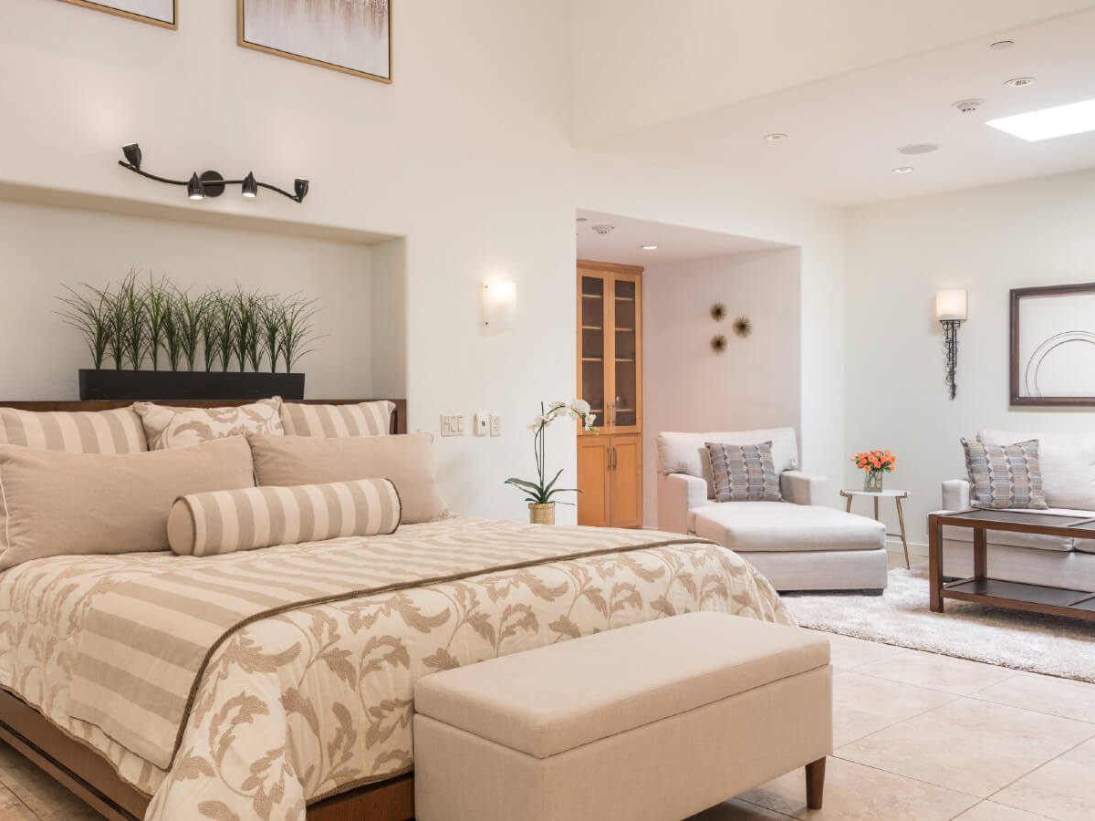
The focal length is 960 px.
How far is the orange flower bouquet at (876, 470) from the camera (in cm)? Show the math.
Opposite edges: (851, 459), (896, 459)
Actual size ~ 28.2 cm
Apparent size = 896 - 851 = 45 px
Depth = focal length * actual size / apparent size = 960 * 28.2 / 45 = 601.6 cm
